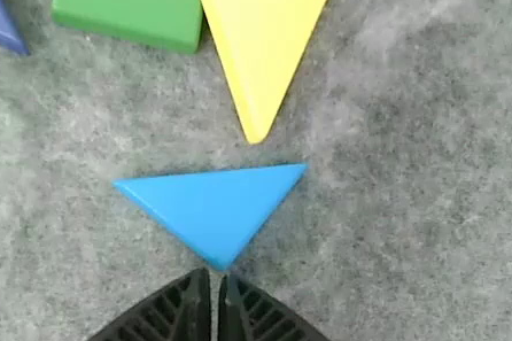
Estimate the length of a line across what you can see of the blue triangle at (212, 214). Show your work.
Actual size: about 2.4 cm
Edge pixels: (209, 171), (218, 270)
Size in pixels = sqrt((218 - 209)^2 + (270 - 171)^2) = 99 px
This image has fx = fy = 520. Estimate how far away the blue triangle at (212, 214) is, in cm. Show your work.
Depth = focal length * actual size / size in pixels = 520 * 2.4 / 99 = 12.6 cm
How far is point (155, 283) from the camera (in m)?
0.129
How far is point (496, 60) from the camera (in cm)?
14.6
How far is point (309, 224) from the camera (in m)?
0.137
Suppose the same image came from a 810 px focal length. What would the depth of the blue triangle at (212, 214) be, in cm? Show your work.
Depth = focal length * actual size / size in pixels = 810 * 2.4 / 99 = 19.6 cm
